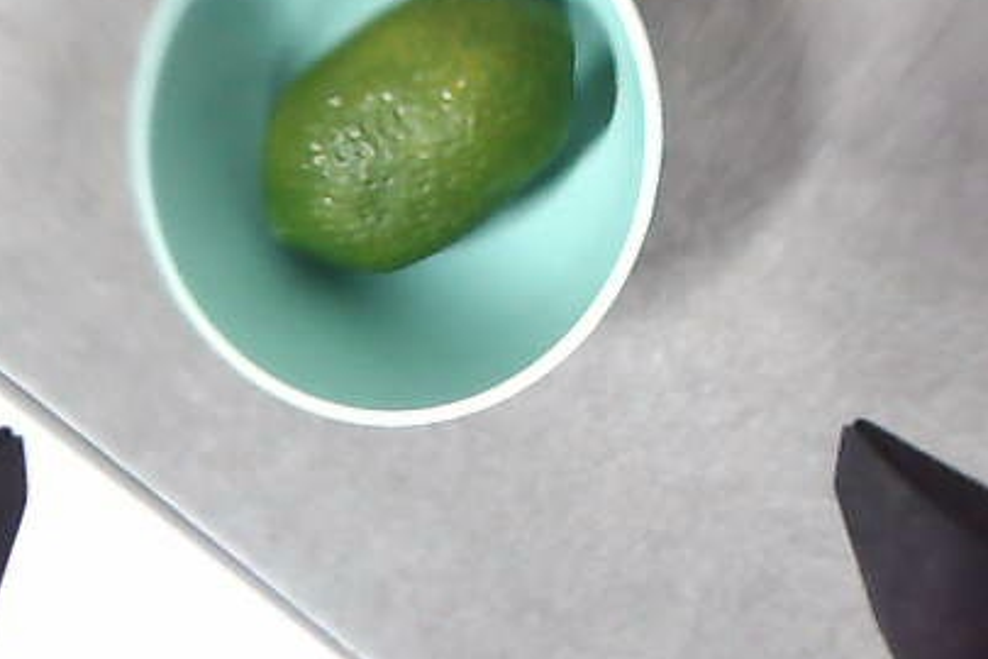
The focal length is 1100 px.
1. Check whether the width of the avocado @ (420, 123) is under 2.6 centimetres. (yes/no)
no
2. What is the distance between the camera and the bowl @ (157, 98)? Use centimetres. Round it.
Somewhere near 26 centimetres.
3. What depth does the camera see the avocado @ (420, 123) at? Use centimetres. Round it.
The avocado @ (420, 123) sits about 24 centimetres away.
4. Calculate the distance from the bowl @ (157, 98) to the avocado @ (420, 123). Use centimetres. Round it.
Roughly 7 centimetres in a straight line.
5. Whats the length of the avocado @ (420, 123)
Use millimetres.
Looks like 83 millimetres.
